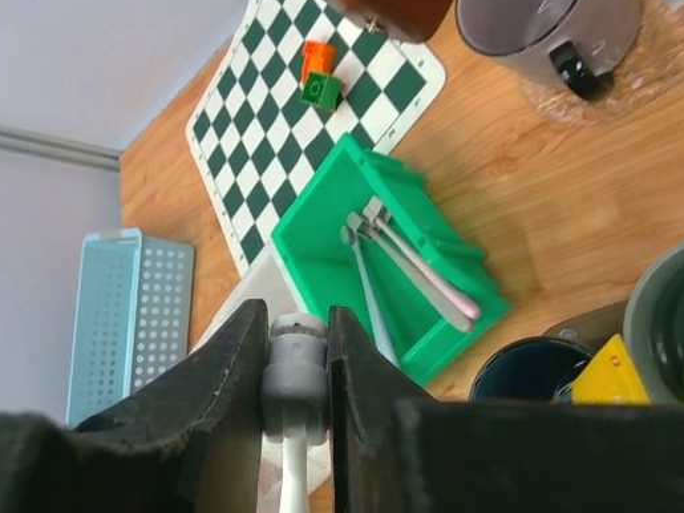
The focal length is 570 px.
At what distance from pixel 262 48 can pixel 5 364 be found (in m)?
0.582

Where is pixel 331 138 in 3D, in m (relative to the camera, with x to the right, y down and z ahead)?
(-0.011, -0.121, 0.584)

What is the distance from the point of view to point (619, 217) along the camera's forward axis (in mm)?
375

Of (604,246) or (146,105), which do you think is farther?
(146,105)

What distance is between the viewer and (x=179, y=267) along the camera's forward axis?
0.744 meters

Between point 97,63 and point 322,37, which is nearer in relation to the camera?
point 322,37

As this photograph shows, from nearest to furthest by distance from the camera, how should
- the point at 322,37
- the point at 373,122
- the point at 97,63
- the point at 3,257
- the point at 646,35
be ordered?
the point at 646,35 → the point at 373,122 → the point at 322,37 → the point at 97,63 → the point at 3,257

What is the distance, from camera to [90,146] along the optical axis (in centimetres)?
98.0

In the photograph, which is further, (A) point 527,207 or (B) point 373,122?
(B) point 373,122

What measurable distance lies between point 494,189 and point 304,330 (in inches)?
13.53

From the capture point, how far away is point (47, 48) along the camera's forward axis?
0.748 meters

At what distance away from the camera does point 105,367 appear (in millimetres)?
855

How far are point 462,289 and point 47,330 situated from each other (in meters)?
0.723

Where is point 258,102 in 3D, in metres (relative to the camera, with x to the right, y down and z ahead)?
(-0.103, -0.188, 0.689)

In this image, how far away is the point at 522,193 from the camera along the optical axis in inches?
16.78

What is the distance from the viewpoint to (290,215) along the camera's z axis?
499 millimetres

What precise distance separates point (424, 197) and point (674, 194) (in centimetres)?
18.2

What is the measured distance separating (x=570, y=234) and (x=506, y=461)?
15.47 inches

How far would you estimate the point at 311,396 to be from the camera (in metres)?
0.117

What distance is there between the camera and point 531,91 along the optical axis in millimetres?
426

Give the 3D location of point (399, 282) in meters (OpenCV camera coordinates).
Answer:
(0.049, 0.022, 0.495)

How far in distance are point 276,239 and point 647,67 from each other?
1.007 feet

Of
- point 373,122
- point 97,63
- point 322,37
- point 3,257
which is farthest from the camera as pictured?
point 3,257
